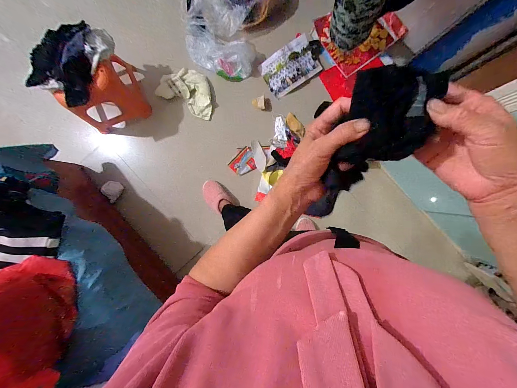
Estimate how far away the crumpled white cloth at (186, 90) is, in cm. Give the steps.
Edges: (160, 79), (213, 109)
Physical size ~ 32.1 cm
Size in the image = sqrt((213 - 160)**2 + (109 - 79)**2) = 61 px
Focal length ~ 220 px
Distance = focal length * physical size / size in the image = 220 * 32.1 / 61 = 115.8 cm
